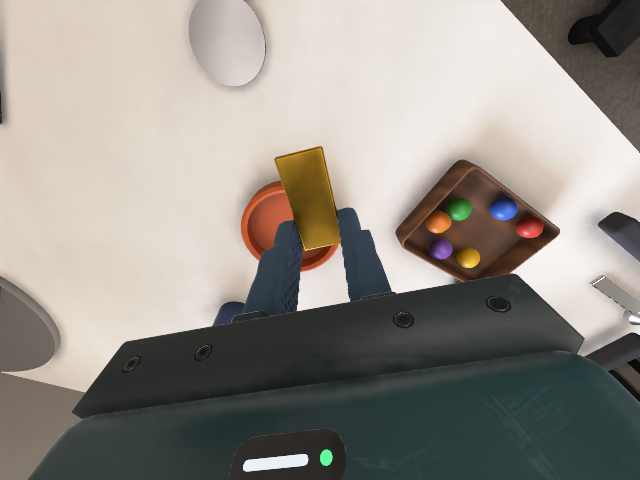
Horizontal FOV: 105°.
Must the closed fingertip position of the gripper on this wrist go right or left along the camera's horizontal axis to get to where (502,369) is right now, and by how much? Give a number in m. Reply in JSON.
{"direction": "right", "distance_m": 0.033}

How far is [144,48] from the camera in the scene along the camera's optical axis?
23.2cm

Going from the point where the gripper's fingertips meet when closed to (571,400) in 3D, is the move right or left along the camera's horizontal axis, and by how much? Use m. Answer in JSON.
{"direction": "right", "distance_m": 0.039}

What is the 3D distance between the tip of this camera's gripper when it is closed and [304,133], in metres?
0.163

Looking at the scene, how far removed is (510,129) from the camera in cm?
27.1

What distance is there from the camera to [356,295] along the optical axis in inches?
3.35

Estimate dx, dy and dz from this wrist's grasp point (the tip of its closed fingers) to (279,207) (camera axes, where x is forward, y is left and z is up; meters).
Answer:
(0.161, 0.051, 0.034)

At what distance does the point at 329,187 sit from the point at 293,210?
0.025 m

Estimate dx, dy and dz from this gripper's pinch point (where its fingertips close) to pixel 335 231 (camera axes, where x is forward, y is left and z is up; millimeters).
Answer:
(-2, -10, -2)

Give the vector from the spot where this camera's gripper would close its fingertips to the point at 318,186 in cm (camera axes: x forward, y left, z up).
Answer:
(-1.7, 0.0, 2.2)

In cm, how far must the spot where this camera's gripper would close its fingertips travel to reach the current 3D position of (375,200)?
18.1

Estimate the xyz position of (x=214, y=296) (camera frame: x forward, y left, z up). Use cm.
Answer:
(39.9, 17.0, -9.1)

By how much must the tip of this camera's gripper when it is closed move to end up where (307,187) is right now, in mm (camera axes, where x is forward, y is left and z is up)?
(-17, 6, 22)

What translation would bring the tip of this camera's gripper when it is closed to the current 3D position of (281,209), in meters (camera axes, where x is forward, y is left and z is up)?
(0.162, 0.048, 0.032)

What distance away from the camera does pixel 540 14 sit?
2.560 feet

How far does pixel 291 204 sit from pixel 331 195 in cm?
2.3

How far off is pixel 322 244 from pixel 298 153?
5.7 centimetres

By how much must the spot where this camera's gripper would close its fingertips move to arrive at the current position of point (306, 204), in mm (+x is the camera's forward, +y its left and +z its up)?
(-12, 7, 13)

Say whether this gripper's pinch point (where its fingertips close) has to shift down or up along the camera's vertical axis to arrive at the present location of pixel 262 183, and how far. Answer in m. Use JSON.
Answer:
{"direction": "up", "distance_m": 0.062}

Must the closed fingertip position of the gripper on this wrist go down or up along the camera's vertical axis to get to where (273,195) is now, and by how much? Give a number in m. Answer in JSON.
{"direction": "up", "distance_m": 0.048}
